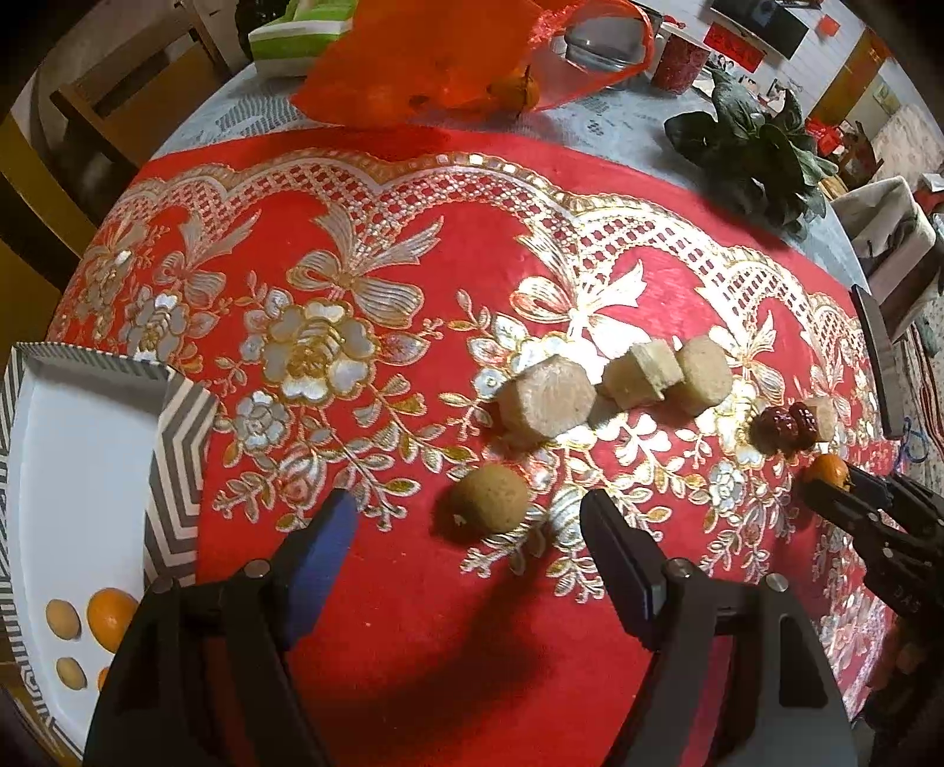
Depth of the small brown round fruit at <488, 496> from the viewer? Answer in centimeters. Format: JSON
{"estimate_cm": 11.2}
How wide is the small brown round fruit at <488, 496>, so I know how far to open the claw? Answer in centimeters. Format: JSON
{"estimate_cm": 2.4}
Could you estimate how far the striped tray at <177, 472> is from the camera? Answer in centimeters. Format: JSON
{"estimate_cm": 10.1}
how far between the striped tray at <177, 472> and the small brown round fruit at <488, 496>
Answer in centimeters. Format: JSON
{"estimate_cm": 11.6}
